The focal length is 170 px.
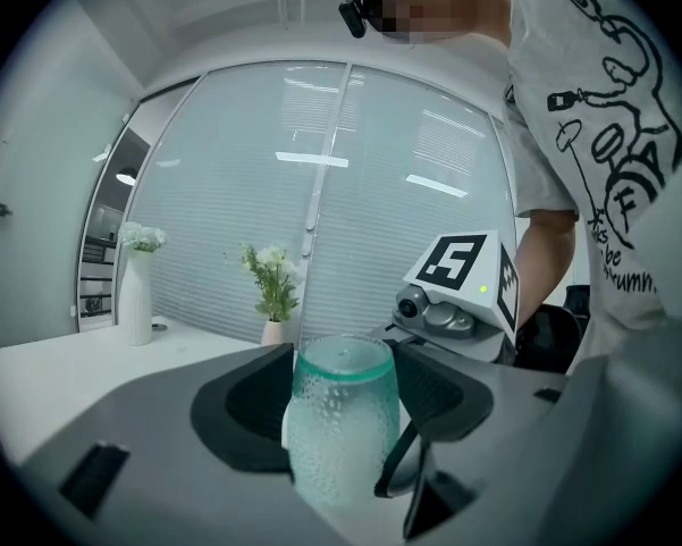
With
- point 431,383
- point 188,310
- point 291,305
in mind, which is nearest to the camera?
point 431,383

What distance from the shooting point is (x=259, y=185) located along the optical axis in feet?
2.02

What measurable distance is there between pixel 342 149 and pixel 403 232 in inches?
17.78

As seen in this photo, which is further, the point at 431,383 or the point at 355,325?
the point at 355,325

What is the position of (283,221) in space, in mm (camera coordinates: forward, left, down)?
(617, 220, -193)

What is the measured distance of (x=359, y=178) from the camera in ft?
2.13

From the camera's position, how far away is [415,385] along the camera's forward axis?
70 mm

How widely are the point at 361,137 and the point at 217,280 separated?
34.39 inches

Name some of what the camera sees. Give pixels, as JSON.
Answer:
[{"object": "cup", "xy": [341, 420]}]

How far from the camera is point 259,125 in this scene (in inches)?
24.74

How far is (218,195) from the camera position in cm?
60.3

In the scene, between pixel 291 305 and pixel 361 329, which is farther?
pixel 361 329

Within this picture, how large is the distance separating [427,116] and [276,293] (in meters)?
1.18

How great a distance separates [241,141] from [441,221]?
100.2 centimetres

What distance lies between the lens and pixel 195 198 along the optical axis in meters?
0.59

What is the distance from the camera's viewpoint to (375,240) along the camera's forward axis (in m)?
0.64

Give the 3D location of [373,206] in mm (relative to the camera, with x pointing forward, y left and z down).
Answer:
(647, -131, -268)

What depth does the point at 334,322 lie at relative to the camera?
614 mm
